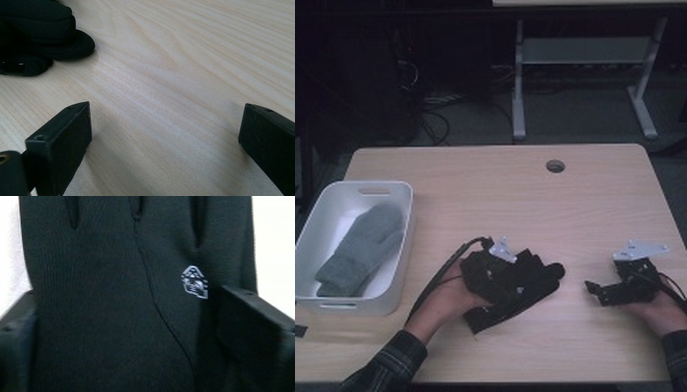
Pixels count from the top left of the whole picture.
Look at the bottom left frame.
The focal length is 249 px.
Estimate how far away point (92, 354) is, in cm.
8.4
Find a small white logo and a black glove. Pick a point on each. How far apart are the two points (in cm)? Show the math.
Small white logo: at (195, 282), depth ≈ 9.6 cm
Black glove: at (130, 264), depth ≈ 9.2 cm
Difference across the image ≈ 2.6 cm
Depth difference = 9.6 - 9.2 = 0.4 cm
Distance = √(difference across the image² + depth difference²) = √(2.6² + 0.4²) = 2.6 cm
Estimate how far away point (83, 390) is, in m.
0.082
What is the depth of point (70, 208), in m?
0.093
